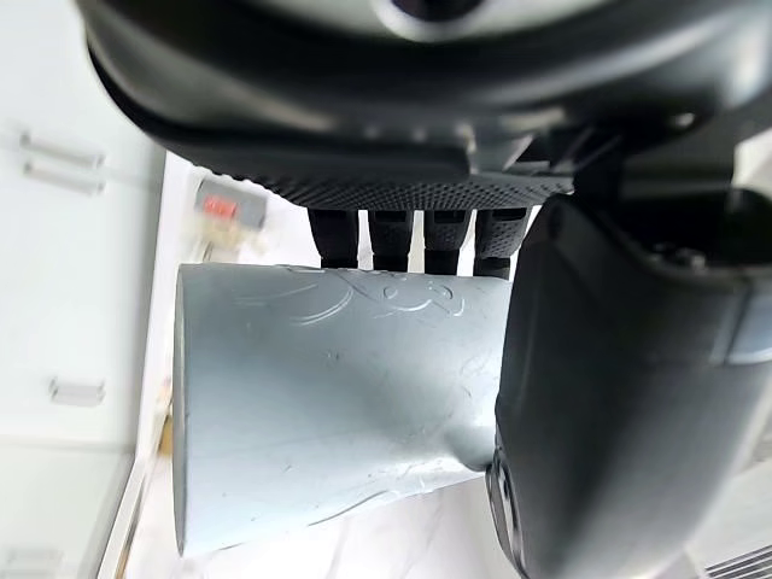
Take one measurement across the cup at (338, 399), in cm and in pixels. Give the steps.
Physical span ≈ 6.1 cm
Opposite edges: (334, 516), (344, 270)
Span in the image = √((344 − 334)² + (516 − 270)²) = 246 px
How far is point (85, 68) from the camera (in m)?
0.588
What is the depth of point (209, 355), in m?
0.075
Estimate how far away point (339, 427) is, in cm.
8.1
